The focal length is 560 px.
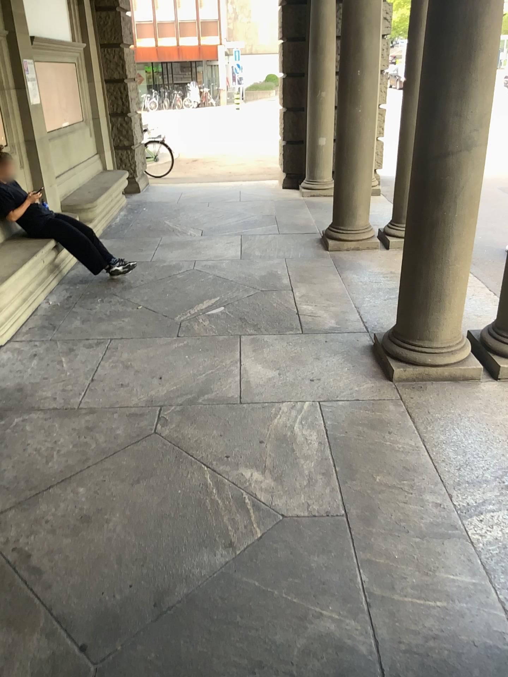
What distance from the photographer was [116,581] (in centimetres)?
227

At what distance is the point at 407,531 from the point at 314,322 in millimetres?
2318

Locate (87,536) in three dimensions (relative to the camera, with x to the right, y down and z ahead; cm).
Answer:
(-73, 91, 250)

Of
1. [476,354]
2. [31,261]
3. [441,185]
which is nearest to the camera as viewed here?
[441,185]

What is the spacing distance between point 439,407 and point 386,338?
1.95 feet

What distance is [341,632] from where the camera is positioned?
2.06m

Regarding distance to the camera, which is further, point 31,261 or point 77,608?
point 31,261

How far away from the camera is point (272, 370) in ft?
12.7

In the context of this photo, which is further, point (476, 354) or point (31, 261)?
point (31, 261)

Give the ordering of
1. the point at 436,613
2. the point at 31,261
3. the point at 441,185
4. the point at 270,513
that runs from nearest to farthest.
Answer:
the point at 436,613 < the point at 270,513 < the point at 441,185 < the point at 31,261

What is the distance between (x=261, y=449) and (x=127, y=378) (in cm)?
121

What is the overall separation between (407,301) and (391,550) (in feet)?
5.57

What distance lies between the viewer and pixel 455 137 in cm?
318

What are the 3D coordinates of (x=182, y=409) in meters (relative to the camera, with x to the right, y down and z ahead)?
(-0.43, 0.48, 3.44)

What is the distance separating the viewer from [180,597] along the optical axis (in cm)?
220

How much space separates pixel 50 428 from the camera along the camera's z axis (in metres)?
3.28

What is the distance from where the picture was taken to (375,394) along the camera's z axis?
11.7 ft

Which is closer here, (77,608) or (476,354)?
(77,608)

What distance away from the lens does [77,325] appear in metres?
4.62

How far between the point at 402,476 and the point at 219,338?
194 cm

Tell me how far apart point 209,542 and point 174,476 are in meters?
0.49

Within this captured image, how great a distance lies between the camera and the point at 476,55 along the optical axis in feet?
9.80

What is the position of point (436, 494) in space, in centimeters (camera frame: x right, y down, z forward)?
(88, 78, 270)
